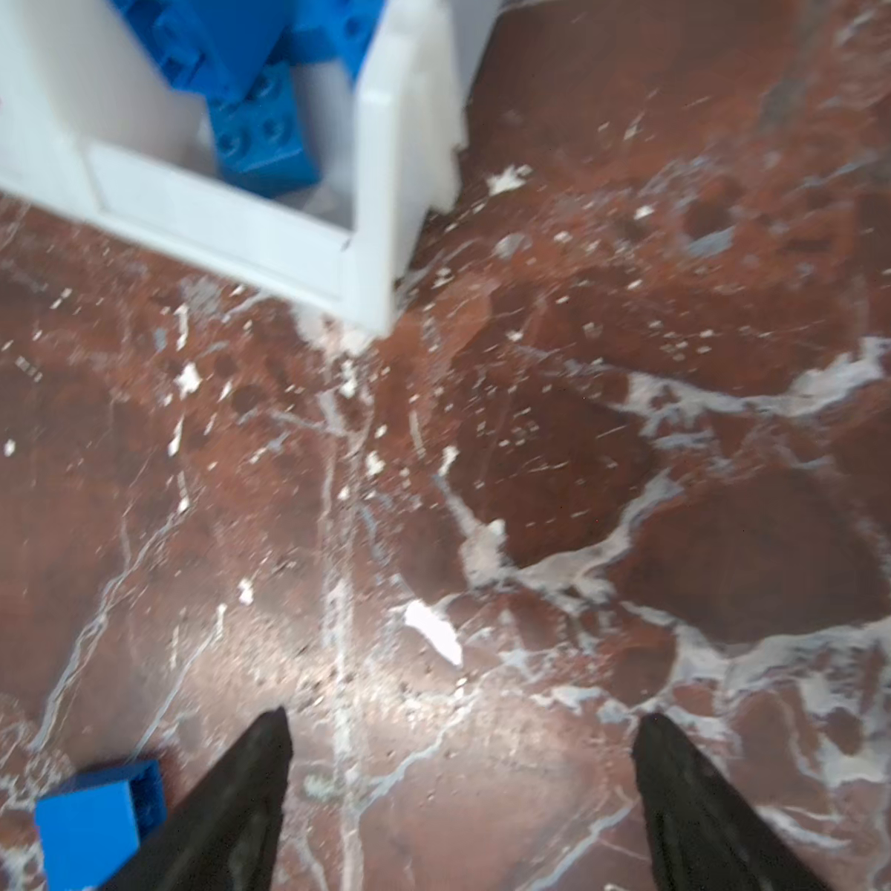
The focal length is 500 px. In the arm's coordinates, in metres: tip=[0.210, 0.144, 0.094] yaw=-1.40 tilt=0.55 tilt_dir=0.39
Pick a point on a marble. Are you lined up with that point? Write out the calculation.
Marble: pixel (753, 434)
Going straight down, the gripper lands at: (492, 616)
Error right in the picture ~ 0.091 m
Error up in the picture ~ 0.061 m
Picture right, in the arm's axes = (cos(yaw), sin(yaw)) = (cos(-1.40), sin(-1.40)) = (0.170, -0.985)
Picture up, in the arm's axes = (-sin(yaw), cos(yaw)) = (0.985, 0.170)
Move = error right * picture right + error up * picture up = 0.091 * (0.170, -0.985) + 0.061 * (0.985, 0.170) = (0.076, -0.079) m
Target = tip + move = (0.210, 0.144) + (0.076, -0.079) = (0.286, 0.065) m
Length of the move = sqrt(0.076**2 + (-0.079)**2) = 0.110 m
Lined up (within 0.02 m)? 0.110 >= 0.02, so no
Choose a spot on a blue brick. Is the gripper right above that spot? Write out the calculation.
Blue brick: pixel (268, 165)
Going straight down, the gripper lands at: (492, 616)
Error right in the picture ~ -0.079 m
Error up in the picture ~ 0.150 m
Picture right, in the arm's axes = (cos(yaw), sin(yaw)) = (cos(-1.40), sin(-1.40)) = (0.170, -0.985)
Picture up, in the arm's axes = (-sin(yaw), cos(yaw)) = (0.985, 0.170)
Move = error right * picture right + error up * picture up = -0.079 * (0.170, -0.985) + 0.150 * (0.985, 0.170) = (0.134, 0.103) m
Target = tip + move = (0.210, 0.144) + (0.134, 0.103) = (0.344, 0.247) m
Length of the move = sqrt(0.134**2 + 0.103**2) = 0.169 m
Lined up (within 0.02 m)? 0.169 >= 0.02, so no
